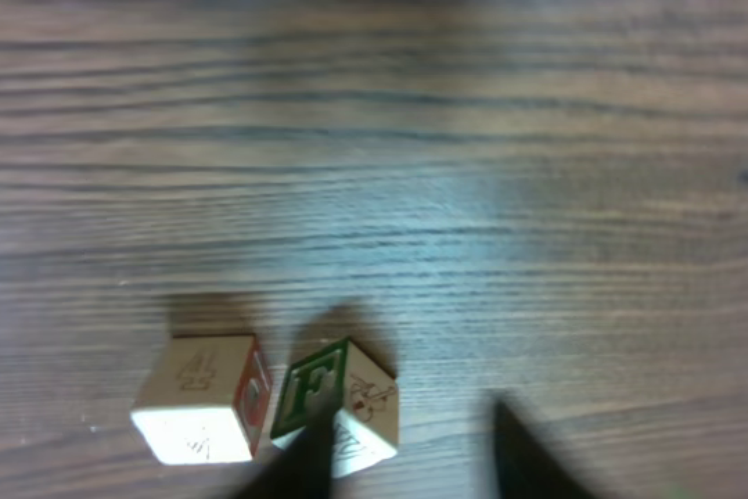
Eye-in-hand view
Does the block @ (202,401) measure wider than 0.084 m across?
A: No B: Yes
A

i need the depth for the block @ (202,401)
A: 0.132 m B: 0.264 m
A

